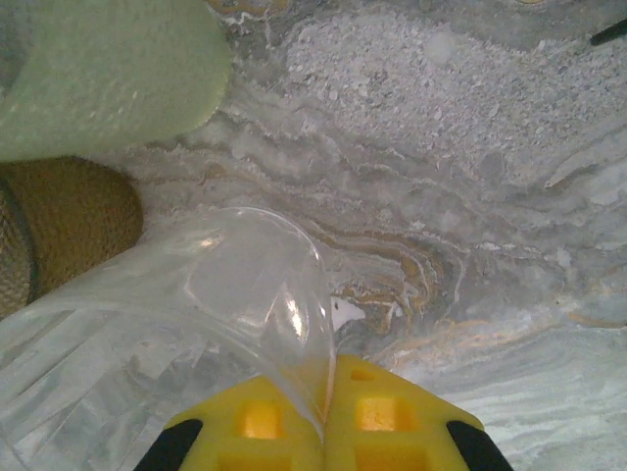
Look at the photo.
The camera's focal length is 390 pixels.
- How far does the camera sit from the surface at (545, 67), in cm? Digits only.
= 15.4
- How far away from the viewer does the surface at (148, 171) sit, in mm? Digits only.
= 188
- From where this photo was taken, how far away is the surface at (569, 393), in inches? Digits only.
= 7.2
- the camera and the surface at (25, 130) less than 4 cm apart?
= Nope
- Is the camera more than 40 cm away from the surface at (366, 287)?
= Nope
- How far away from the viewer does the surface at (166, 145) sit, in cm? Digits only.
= 18.4
